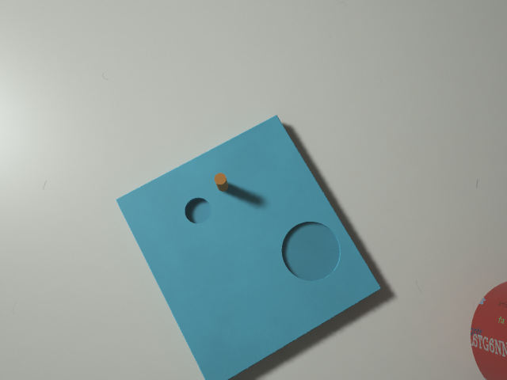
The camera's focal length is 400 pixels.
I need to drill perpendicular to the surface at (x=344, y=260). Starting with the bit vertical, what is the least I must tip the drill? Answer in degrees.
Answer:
1°
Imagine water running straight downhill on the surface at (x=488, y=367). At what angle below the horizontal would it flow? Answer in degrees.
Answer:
89°
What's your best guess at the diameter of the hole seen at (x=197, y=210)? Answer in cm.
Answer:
1.9 centimetres
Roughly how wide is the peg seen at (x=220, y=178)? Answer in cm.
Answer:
0.8 centimetres
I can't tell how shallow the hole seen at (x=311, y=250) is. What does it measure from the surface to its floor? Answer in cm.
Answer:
0.3 centimetres
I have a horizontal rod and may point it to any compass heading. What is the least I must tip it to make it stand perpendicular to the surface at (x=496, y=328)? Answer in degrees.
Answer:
1°
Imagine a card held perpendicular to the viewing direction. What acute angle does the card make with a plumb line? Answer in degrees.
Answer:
79°
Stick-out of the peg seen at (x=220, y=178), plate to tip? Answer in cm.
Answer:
2.4 centimetres
